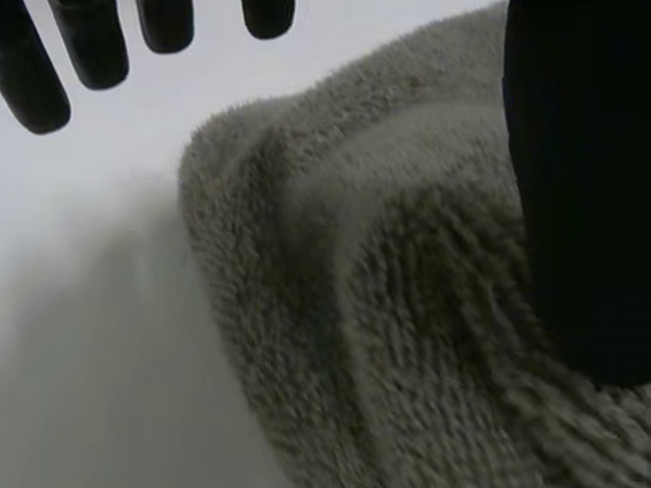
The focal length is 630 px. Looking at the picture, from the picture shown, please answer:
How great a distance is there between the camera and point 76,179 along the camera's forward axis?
0.367 m

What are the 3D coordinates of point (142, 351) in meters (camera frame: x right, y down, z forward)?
(-0.082, 0.048, 0.278)

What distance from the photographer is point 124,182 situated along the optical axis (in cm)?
36.3

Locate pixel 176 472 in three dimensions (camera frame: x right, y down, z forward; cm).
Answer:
(-5.7, 8.8, 23.7)

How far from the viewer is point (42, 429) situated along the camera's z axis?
25.1 cm

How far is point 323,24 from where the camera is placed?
1.617 feet

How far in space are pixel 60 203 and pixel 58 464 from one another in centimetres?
16.3

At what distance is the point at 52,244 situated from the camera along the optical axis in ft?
1.079

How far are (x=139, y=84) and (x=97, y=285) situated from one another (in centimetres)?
19.2

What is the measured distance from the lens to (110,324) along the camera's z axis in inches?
11.36

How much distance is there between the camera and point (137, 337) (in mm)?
284

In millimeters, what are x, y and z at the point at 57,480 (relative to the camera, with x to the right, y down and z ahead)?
(-104, 92, 235)

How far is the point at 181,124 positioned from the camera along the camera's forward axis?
0.403 meters

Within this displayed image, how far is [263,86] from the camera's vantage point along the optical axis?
1.417 ft

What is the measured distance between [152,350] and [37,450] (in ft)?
0.203
